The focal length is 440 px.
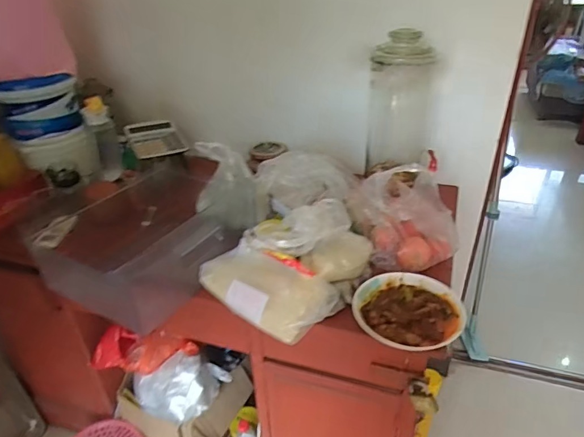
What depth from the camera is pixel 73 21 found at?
165.0 cm

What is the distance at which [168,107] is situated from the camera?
1858 millimetres

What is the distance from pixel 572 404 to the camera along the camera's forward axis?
163.4cm

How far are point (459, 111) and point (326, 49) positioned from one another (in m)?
0.532

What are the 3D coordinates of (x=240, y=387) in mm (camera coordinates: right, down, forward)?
(-164, 539, 1378)

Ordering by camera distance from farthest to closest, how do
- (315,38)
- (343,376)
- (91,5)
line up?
1. (91,5)
2. (315,38)
3. (343,376)

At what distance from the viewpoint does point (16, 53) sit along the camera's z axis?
1.445 m

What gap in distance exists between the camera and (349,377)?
926 millimetres

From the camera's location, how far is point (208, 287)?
2.941ft

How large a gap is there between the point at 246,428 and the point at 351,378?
0.572m

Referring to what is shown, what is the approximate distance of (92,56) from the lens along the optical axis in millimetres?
1753

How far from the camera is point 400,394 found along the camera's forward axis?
3.030ft

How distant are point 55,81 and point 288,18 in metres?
0.788

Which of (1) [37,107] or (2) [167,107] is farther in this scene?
(2) [167,107]

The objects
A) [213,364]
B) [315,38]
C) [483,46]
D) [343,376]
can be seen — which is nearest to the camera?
[343,376]

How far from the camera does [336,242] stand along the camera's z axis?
907 mm

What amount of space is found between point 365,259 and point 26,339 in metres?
1.327

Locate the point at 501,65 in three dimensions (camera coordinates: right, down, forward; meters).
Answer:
(0.563, -0.410, 1.178)

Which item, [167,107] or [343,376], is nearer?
[343,376]

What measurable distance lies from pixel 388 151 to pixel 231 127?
72.1 centimetres

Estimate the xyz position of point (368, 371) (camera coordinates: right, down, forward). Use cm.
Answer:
(15.7, 31.6, 89.4)

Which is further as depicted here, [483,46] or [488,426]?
[488,426]

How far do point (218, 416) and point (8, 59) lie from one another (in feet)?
4.261
